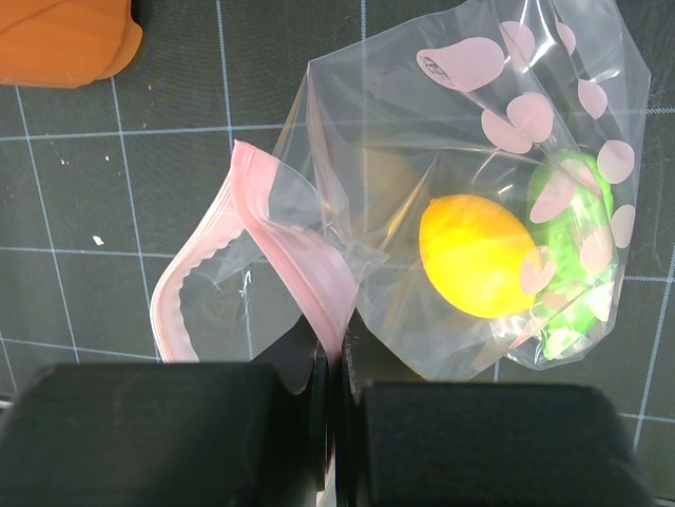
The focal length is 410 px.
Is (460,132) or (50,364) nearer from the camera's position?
(460,132)

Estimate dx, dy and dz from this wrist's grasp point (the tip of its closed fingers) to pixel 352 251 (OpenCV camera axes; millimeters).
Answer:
(13, -19, 168)

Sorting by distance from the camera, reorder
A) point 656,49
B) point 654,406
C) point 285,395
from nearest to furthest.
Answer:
point 285,395, point 656,49, point 654,406

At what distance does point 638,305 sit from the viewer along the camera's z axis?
0.938 feet

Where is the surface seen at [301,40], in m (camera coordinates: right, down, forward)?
(-0.027, -0.152, 0.295)

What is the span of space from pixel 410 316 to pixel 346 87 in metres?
0.177

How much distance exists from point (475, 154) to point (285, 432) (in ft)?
0.889

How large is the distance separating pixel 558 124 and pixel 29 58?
0.341 metres

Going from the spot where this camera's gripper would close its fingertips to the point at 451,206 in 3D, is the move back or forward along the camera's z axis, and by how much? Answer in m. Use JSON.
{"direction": "forward", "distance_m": 0.137}

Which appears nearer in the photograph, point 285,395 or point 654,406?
point 285,395

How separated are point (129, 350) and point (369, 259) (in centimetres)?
27.4

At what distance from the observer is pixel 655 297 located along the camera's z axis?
0.282 meters

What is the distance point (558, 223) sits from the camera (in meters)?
0.275

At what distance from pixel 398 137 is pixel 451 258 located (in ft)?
0.308

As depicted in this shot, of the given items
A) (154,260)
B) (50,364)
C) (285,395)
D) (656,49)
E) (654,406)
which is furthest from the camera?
(50,364)

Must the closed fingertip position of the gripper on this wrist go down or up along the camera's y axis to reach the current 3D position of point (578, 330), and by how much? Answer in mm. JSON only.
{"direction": "down", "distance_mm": 35}

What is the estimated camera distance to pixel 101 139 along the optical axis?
358mm

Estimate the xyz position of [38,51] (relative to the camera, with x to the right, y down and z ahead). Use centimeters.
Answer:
(-19.4, -13.0, 26.4)

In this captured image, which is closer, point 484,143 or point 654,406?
point 484,143

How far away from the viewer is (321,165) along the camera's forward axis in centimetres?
31.3

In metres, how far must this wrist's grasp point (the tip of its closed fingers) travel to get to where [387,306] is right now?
0.182

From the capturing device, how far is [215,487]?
0.091ft

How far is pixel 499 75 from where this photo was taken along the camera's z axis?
265 millimetres

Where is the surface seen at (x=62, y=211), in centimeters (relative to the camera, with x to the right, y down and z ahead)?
(-26.4, -3.9, 39.0)

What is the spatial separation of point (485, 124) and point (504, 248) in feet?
0.280

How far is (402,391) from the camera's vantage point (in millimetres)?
33

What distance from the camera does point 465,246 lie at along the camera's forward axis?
0.267 m
